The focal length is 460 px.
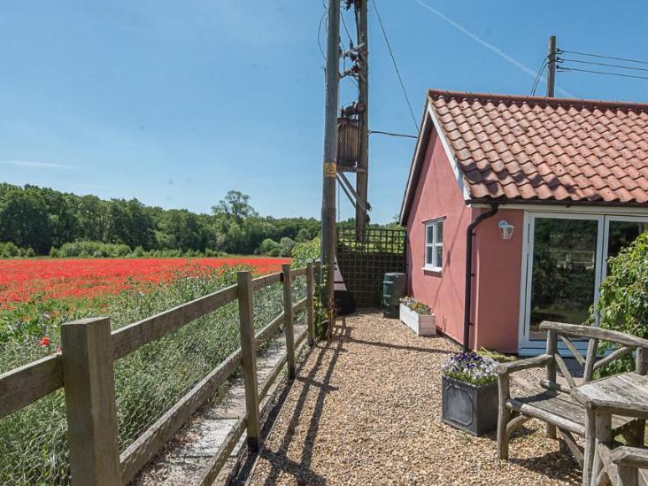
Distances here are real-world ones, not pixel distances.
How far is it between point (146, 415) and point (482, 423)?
283 centimetres

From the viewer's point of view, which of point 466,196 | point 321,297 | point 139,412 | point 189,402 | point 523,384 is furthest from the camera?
point 321,297

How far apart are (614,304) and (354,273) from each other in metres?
9.20

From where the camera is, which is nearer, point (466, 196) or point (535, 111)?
point (466, 196)

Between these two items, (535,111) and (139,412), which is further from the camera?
(535,111)

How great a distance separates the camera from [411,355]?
710 centimetres

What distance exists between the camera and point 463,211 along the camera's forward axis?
7580 millimetres

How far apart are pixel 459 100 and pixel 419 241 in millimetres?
3450

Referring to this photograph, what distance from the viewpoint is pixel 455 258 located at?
7874mm

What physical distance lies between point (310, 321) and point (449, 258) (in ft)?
9.15

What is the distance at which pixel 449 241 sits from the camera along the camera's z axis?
831 centimetres

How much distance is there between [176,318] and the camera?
8.53ft

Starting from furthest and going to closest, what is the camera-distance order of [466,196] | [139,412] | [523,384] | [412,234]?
[412,234] > [466,196] > [523,384] > [139,412]

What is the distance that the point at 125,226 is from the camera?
57.3 m

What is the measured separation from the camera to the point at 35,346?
11.8 ft

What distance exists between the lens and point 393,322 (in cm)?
1009

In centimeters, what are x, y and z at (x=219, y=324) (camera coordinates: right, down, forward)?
(-125, 100, 572)

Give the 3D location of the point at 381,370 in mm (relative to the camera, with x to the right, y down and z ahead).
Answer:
(814, 1736, 6238)

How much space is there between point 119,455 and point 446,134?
7368 millimetres

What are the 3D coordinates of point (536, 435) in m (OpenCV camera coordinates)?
(1.95, 1.75, 4.09)

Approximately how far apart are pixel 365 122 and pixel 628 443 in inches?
480

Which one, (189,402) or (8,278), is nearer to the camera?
(189,402)

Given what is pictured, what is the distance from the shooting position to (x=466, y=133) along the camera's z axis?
814 centimetres
